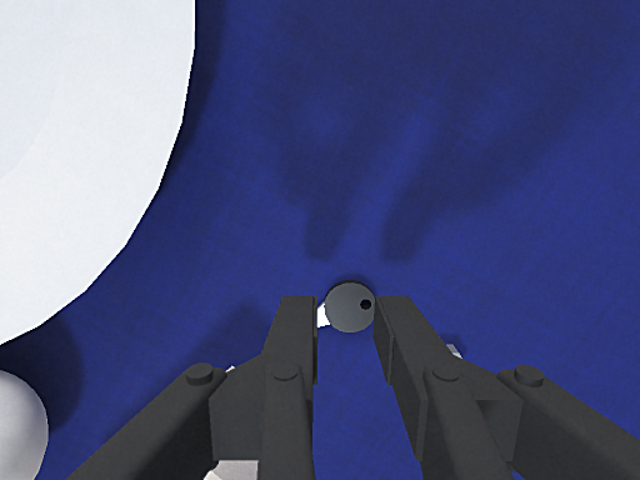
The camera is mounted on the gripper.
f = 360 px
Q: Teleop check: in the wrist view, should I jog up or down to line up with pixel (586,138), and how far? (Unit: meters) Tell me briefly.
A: Pixel (586,138) is 0.051 m up.
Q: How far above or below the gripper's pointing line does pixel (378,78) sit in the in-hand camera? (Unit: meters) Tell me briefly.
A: Looks like 0.069 m up.
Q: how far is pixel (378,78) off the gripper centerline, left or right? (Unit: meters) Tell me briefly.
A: Probably 0.012 m to the right.
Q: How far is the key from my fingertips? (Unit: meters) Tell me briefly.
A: Around 0.024 m, I'd say.
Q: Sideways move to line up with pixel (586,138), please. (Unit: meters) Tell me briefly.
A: Something like 0.081 m to the right.
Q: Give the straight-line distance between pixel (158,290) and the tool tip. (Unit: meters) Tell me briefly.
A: 0.073 m away.
